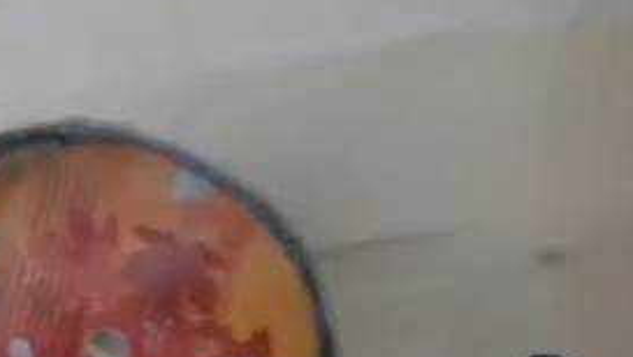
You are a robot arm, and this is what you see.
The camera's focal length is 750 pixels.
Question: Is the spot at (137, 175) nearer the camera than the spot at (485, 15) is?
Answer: Yes

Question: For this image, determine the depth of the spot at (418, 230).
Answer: About 19.6 centimetres

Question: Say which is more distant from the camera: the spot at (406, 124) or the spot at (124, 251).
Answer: The spot at (406, 124)

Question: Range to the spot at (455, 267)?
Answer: About 19.6 centimetres

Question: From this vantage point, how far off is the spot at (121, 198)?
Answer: About 12.3 centimetres

